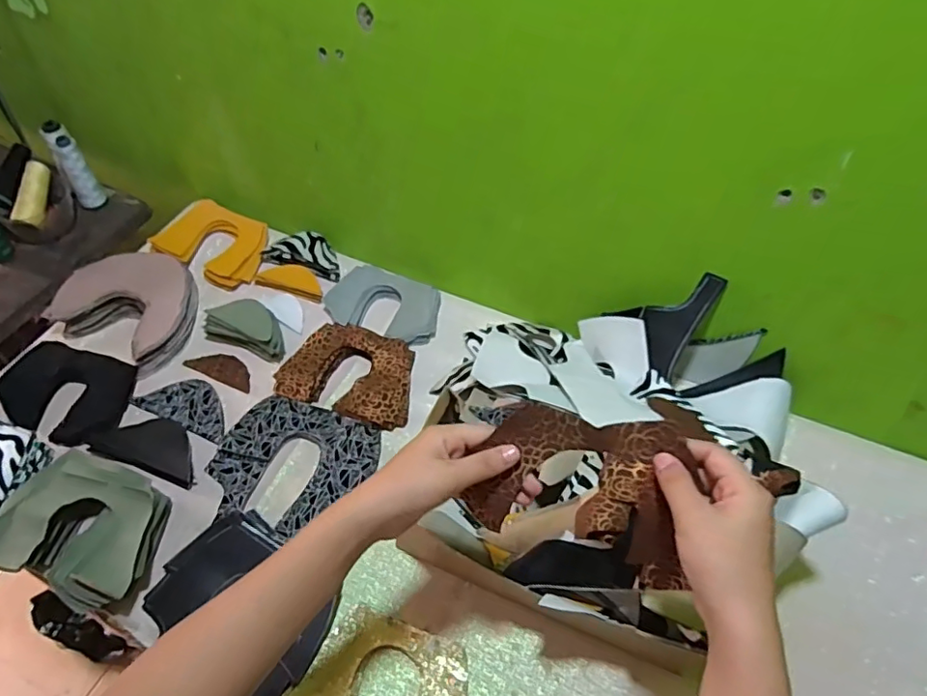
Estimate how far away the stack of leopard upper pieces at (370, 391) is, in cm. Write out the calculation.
Edge pixels: (275, 373), (408, 418)
True size ≈ 18.7 cm
Apparent size = √((408 - 275)² + (418 - 373)²) = 140 px
Focal length ≈ 570 px
Depth = focal length × true size / apparent size = 570 × 18.7 / 140 = 76.1 cm
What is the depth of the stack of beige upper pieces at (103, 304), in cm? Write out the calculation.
Edge pixels: (72, 274), (189, 337)
True size ≈ 19.2 cm
Apparent size = √((189 - 72)² + (337 - 274)²) = 133 px
Depth = focal length × true size / apparent size = 570 × 19.2 / 133 = 82.3 cm
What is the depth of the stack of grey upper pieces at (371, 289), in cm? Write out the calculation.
Edge pixels: (324, 296), (436, 330)
True size ≈ 16.9 cm
Apparent size = √((436 - 324)² + (330 - 296)²) = 117 px
Depth = focal length × true size / apparent size = 570 × 16.9 / 117 = 82.3 cm
